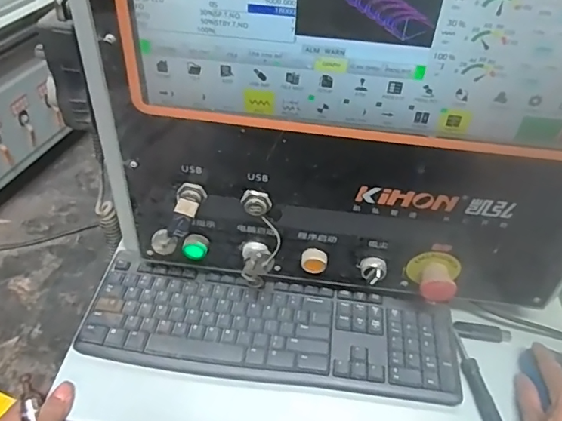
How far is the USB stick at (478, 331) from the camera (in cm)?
60.9
